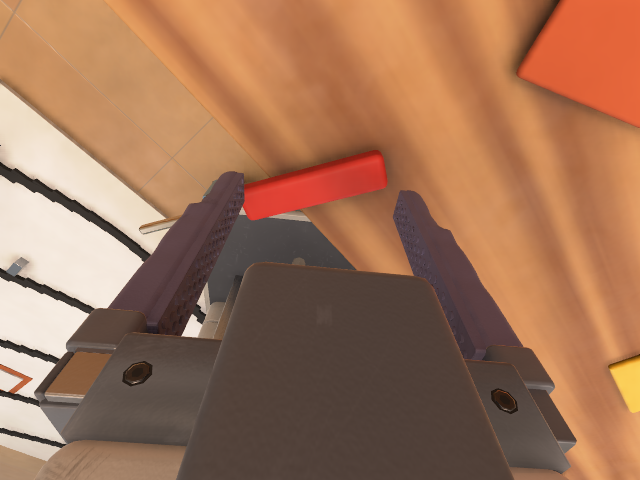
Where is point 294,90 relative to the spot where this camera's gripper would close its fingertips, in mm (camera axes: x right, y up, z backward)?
(-14, 57, -1)

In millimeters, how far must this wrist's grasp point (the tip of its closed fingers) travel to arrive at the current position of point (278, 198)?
33

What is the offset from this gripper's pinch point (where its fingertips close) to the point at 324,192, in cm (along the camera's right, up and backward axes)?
(0.2, 0.5, -1.9)

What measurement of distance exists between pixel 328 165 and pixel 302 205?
0.094ft

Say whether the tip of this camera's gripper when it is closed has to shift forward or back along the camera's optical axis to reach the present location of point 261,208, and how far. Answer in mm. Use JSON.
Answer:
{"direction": "forward", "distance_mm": 25}

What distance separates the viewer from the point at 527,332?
10.75 inches

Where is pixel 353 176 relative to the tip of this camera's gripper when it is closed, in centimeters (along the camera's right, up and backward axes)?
(1.9, 1.3, -1.3)

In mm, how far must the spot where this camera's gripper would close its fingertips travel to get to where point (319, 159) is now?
33

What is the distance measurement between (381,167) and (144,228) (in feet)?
0.516

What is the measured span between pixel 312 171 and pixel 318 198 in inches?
0.65

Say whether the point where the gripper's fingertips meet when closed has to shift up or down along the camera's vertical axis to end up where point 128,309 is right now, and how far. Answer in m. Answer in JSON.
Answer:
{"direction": "down", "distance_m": 0.041}

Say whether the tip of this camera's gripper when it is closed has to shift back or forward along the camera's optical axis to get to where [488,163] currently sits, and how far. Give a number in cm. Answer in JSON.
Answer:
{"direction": "forward", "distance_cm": 2.2}

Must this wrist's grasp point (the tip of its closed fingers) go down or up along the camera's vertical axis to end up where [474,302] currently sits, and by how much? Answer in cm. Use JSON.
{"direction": "down", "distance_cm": 4.3}

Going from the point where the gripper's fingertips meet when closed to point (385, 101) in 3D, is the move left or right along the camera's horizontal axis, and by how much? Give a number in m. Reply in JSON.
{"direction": "right", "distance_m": 0.035}

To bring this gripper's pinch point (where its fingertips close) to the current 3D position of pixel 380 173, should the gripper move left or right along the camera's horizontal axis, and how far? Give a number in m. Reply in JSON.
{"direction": "right", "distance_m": 0.034}

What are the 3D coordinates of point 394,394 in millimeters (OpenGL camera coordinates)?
(8, -17, -34)

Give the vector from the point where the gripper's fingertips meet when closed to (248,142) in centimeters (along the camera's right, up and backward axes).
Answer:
(-4.3, 3.4, -1.7)

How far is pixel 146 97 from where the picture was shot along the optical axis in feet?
2.753

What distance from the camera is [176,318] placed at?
3.51 inches

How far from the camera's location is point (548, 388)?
74mm
